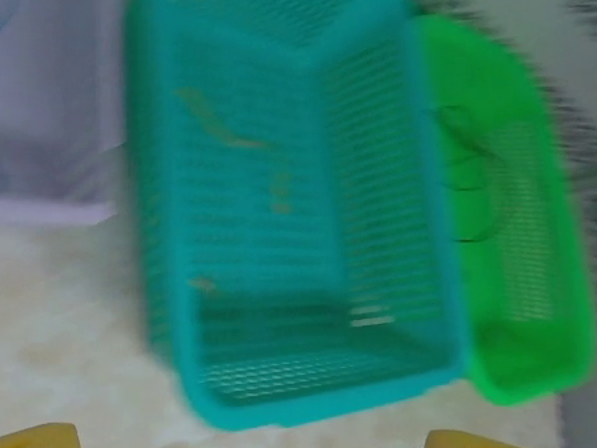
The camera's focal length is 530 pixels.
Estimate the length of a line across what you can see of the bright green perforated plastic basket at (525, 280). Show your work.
Actual span ≈ 37.5 cm
Edge pixels: (488, 39), (537, 394)
Span in the image = √((537 − 488)² + (394 − 39)²) = 358 px
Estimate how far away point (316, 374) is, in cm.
36.3
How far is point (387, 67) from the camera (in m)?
0.465
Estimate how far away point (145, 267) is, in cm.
36.3
